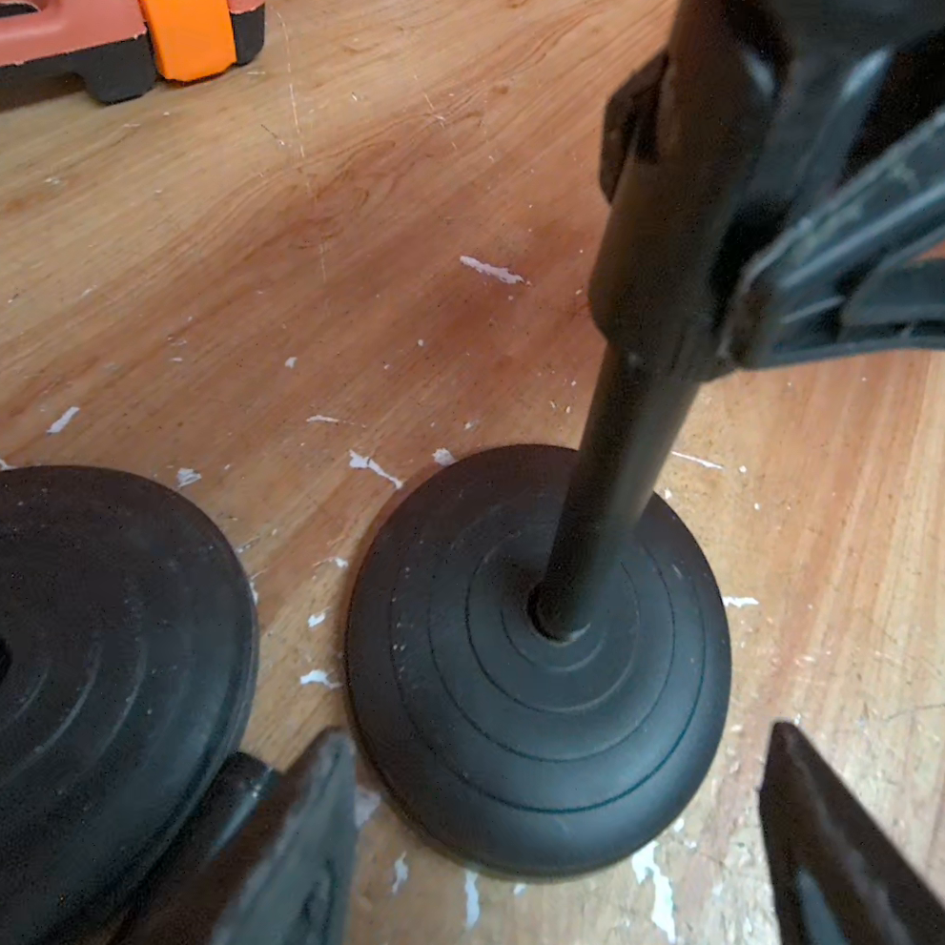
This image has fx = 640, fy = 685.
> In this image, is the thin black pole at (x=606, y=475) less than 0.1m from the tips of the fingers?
Yep
